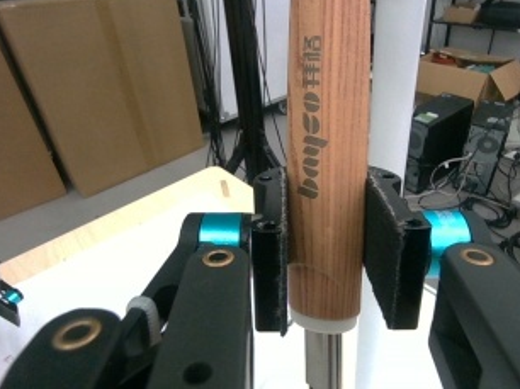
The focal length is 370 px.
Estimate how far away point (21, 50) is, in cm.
147.4
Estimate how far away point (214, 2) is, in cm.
149.0
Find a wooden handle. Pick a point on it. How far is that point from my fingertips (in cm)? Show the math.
Where the fingertips would meet: pixel (314, 206), depth: about 11.2 cm
Wooden handle: pixel (328, 68), depth: about 9.0 cm
Ahead = object depth - fingertip depth = 9.0 - 11.2 = -2.2 cm
Right of the fingertips: about 0.2 cm
Down from the fingertips: about -3.5 cm
Distance = sqrt(ahead^2 + right^2 + down^2) = sqrt((-2.2)^2 + 0.2^2 + (-3.5)^2) = 4.1 cm
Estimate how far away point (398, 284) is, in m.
0.079
